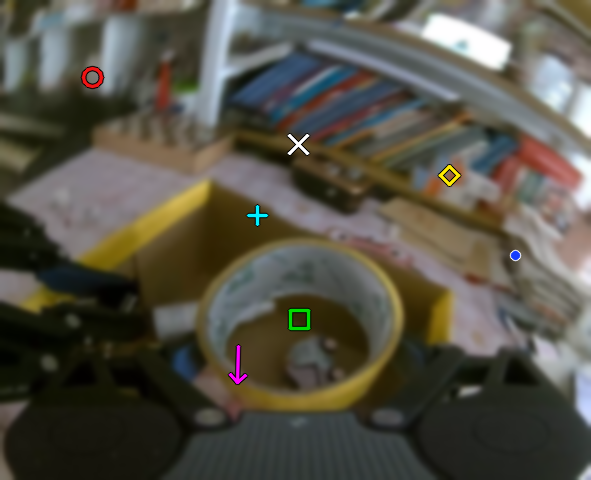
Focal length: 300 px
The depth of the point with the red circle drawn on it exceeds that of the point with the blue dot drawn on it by 24.5 centimetres.
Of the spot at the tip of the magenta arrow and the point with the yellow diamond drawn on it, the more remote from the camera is the point with the yellow diamond drawn on it.
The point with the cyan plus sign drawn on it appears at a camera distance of 26.4 centimetres.
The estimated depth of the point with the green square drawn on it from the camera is 30.4 centimetres.
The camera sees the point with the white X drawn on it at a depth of 62.6 centimetres.
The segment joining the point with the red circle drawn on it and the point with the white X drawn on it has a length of 73.6 centimetres.
